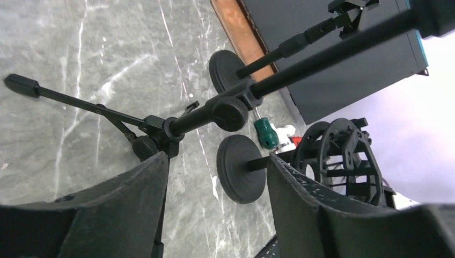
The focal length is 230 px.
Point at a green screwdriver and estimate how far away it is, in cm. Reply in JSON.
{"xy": [268, 136], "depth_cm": 42.9}
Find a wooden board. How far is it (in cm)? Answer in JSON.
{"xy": [228, 10], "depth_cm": 47.5}
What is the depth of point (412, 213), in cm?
3.7
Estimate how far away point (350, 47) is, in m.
0.115
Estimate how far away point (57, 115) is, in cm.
19.9
